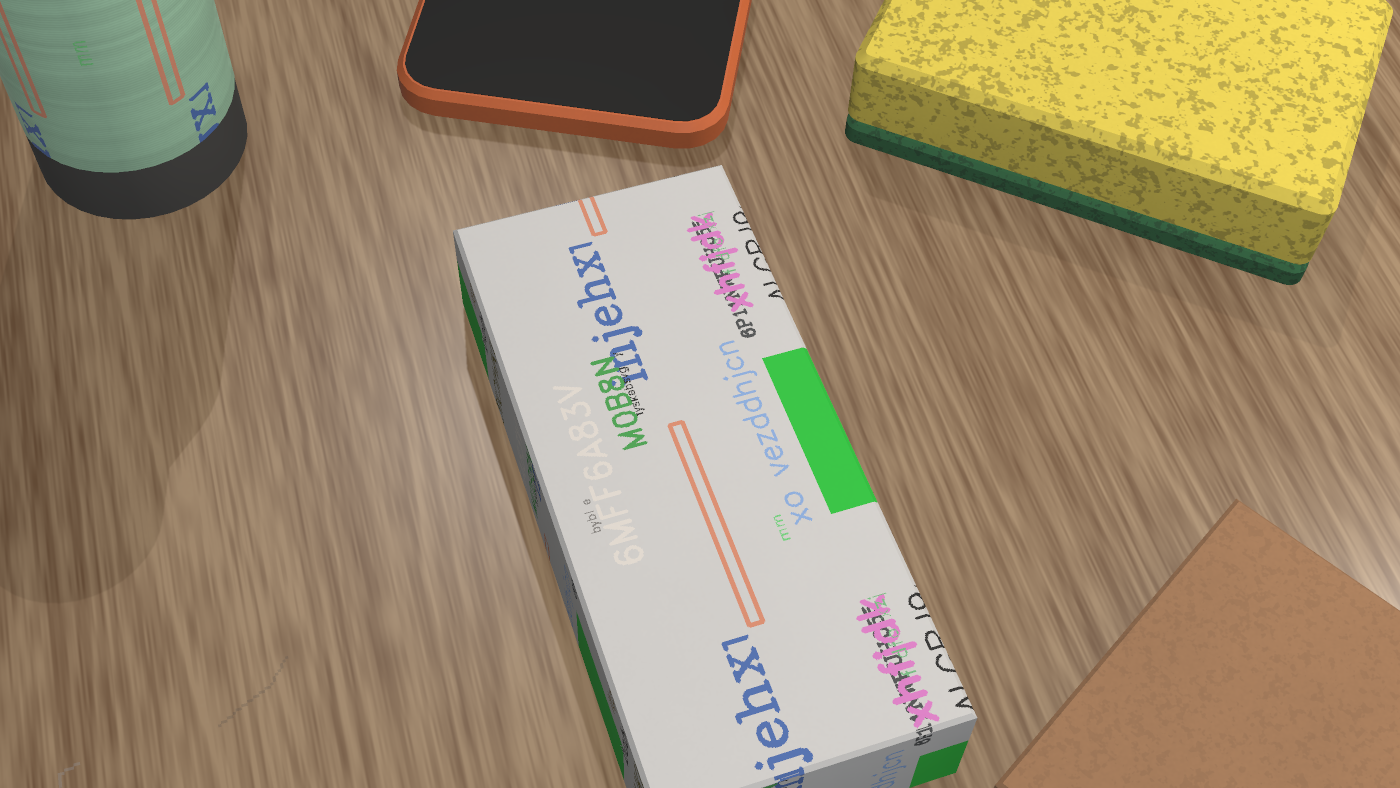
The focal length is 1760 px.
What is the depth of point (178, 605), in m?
0.320
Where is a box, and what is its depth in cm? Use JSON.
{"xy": [704, 501], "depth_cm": 30.7}
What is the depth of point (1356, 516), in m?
0.338
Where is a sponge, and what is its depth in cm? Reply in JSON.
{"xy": [1135, 111], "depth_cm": 36.0}
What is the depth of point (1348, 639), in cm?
29.8
